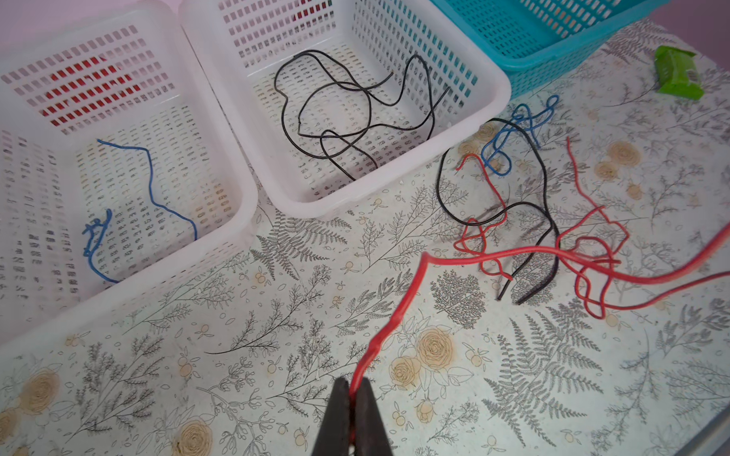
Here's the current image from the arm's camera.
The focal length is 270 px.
Q: Please verify whether the lens is less than 72cm from pixel 630,280. (yes/no)
A: Yes
Q: What's the z-distance of pixel 168,223 from the camera? Tell me briefly.
A: 33.8cm or so.
Q: Does pixel 632,84 appear closer to the camera than pixel 445,100 in this picture? (yes/no)
A: No
Q: Give me the range from the camera to pixel 254,37. Tell me briefly.
A: 37.2cm.
Q: Distance of pixel 203,280 from the lens? Tell me briefly.
A: Roughly 31.1cm.
Q: What distance separates pixel 151,49 from the camera? Tell me briefly.
A: Roughly 36.0cm.
Q: How far is pixel 151,49 away from pixel 445,100? Tell me briefly.
A: Best guess: 40.0cm.
